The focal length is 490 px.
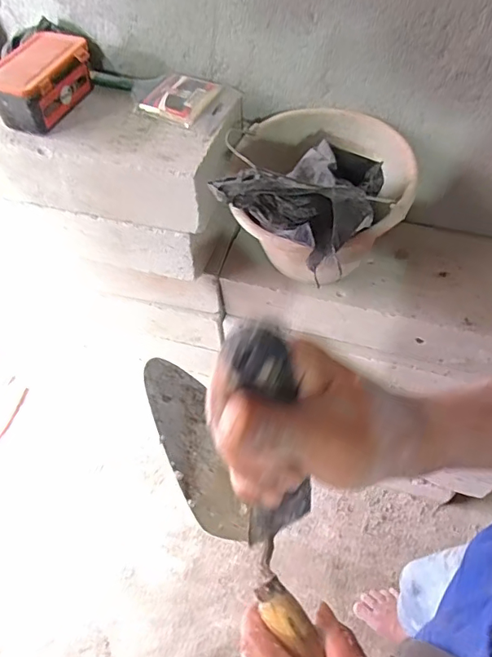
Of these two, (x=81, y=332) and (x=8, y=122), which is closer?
(x=8, y=122)

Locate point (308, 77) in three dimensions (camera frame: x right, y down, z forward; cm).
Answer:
(8.7, -34.9, 69.0)

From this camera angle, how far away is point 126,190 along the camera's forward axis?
0.652 m

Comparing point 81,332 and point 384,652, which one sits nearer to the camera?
point 384,652

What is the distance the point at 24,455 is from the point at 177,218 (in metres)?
0.971

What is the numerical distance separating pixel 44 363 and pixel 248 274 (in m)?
0.834

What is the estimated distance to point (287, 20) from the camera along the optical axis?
63.2cm

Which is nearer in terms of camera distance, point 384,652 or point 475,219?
point 475,219

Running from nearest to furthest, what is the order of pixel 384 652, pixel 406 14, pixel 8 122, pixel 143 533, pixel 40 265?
1. pixel 406 14
2. pixel 8 122
3. pixel 384 652
4. pixel 143 533
5. pixel 40 265

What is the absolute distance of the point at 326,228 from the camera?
51.5 centimetres

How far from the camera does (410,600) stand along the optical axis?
2.657ft

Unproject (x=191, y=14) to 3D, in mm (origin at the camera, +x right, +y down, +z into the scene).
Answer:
(-75, -428, 674)

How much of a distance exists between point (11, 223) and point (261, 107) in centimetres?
98.3

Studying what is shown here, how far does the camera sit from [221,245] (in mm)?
798

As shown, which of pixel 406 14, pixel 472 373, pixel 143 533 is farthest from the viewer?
pixel 143 533

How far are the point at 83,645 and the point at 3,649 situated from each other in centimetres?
17.6

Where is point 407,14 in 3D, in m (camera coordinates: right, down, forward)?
(0.194, -0.376, 0.592)

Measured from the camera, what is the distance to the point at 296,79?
2.293ft

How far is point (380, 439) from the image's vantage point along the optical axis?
0.786 ft

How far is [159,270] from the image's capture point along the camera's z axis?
0.769 m

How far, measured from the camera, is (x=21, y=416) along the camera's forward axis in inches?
54.21

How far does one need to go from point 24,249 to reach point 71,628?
97.8cm

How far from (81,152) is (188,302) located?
299 millimetres
